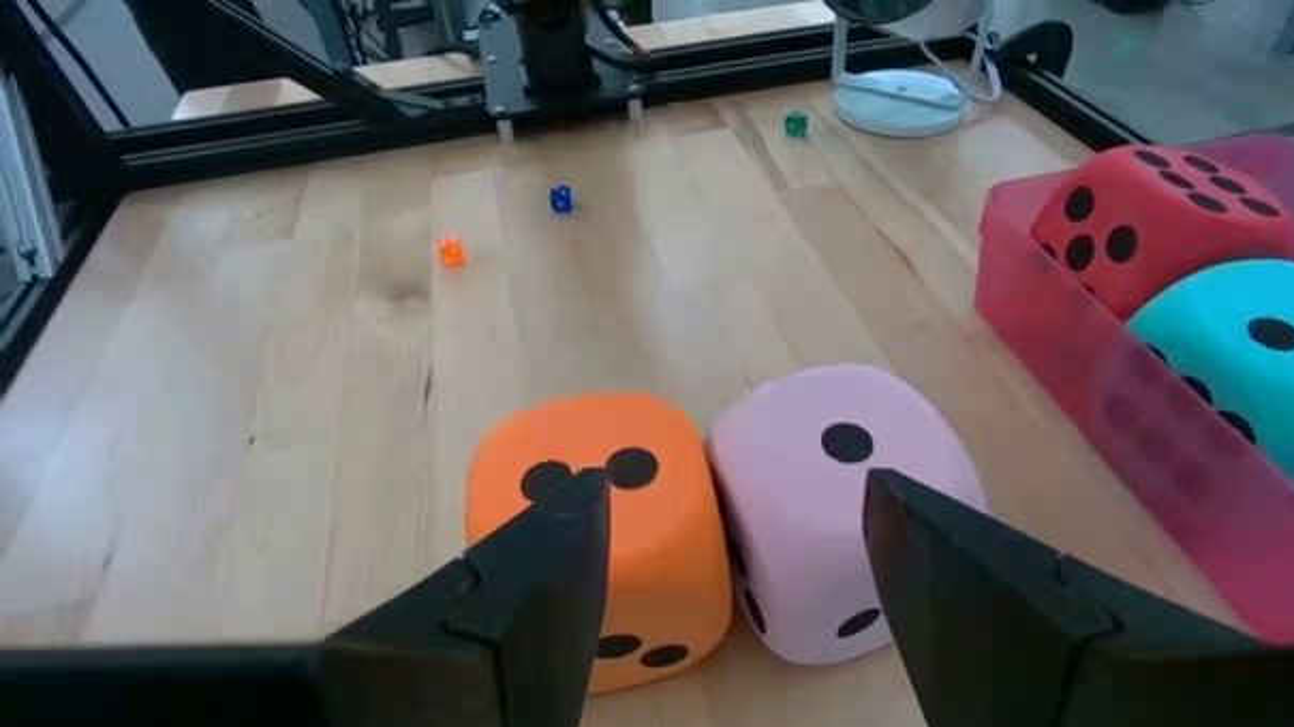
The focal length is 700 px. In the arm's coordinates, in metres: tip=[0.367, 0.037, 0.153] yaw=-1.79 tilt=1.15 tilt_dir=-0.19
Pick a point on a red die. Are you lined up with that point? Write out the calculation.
Red die: pixel (1156, 214)
Where the gripper would land if it went straight down: below the picture
Error right in the picture ≈ 0.182 m
Error up in the picture ≈ 0.189 m
Picture right, in the arm's axes = (cos(yaw), sin(yaw)) = (cos(-1.79), sin(-1.79)) = (-0.217, -0.976)
Picture up, in the arm's axes = (-sin(yaw), cos(yaw)) = (0.976, -0.217)
Move = error right × picture right + error up × picture up = 0.182 × (-0.217, -0.976) + 0.189 × (0.976, -0.217) = (0.145, -0.219) m
Goal = tip + move = (0.367, 0.037) + (0.145, -0.219) = (0.512, -0.182) m
Distance to move = √(0.145² + (-0.219)²) = 0.263 m
Lined up (within 0.02 m)? 0.263 ≥ 0.02, so no
